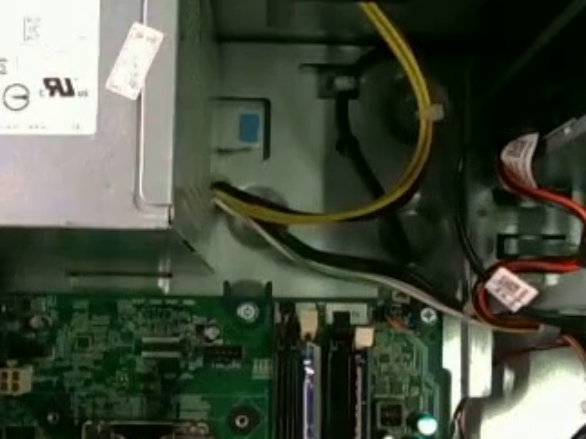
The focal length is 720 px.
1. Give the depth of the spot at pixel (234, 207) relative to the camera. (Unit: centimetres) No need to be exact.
28 cm
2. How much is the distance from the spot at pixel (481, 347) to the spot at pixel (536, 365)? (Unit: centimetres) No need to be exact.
3 cm
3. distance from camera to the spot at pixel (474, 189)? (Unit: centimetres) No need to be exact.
30 cm
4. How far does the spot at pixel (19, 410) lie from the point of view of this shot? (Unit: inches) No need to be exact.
11 in
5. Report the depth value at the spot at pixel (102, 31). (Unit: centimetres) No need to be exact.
15 cm
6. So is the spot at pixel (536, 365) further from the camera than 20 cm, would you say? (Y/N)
Y
